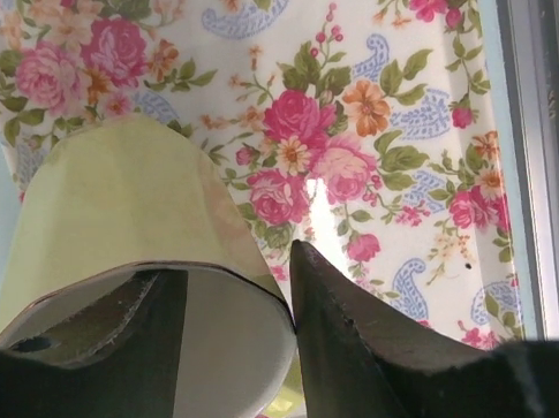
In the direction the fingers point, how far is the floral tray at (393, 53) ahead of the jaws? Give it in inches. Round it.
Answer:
4 in
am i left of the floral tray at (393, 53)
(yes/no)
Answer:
yes
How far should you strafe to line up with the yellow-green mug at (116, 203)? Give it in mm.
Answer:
left: 36 mm
